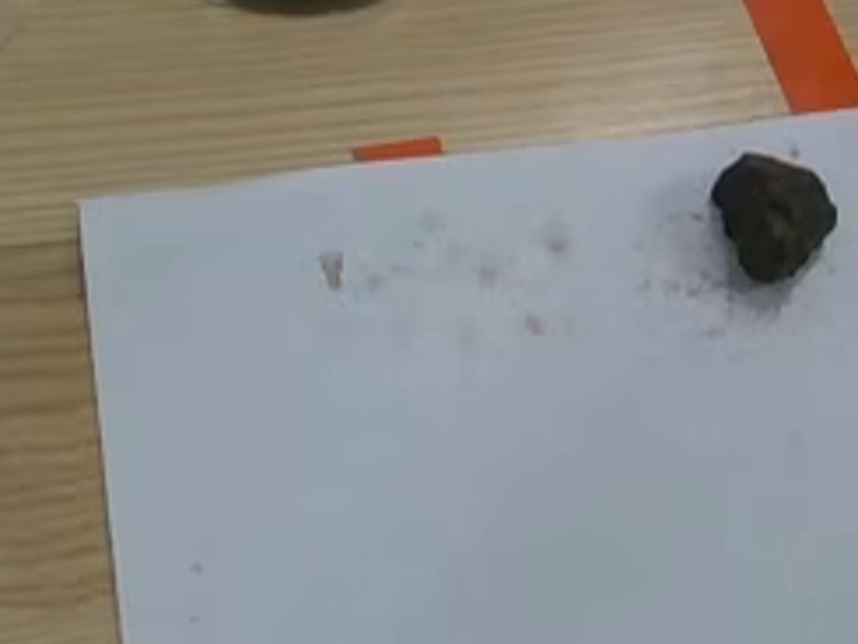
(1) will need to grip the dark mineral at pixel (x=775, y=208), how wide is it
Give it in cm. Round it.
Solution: About 2 cm, judging by the image.
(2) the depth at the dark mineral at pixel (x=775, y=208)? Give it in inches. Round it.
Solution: About 11 in.
